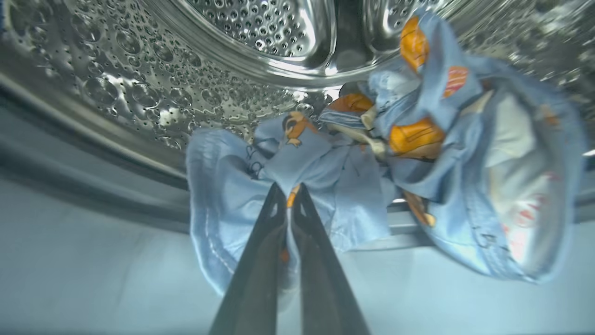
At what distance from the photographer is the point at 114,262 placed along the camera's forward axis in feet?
0.37

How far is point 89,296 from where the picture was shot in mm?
99

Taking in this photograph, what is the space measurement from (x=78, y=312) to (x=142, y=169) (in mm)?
77

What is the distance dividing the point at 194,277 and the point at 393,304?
126 millimetres

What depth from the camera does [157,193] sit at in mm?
143

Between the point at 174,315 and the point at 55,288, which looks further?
the point at 174,315

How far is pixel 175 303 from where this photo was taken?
128mm

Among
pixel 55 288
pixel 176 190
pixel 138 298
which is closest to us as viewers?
pixel 55 288

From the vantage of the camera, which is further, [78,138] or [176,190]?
[176,190]

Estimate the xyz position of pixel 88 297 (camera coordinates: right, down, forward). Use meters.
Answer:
(-0.094, 0.060, 0.099)

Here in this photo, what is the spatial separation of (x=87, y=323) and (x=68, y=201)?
0.06 meters

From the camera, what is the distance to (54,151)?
103 mm

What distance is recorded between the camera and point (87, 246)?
104 mm

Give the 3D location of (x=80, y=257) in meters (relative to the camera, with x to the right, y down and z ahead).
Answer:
(-0.098, 0.042, 0.100)

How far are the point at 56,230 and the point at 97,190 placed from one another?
2.5 centimetres

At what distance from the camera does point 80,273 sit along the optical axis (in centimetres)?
9.8

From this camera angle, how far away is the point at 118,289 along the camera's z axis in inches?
4.33
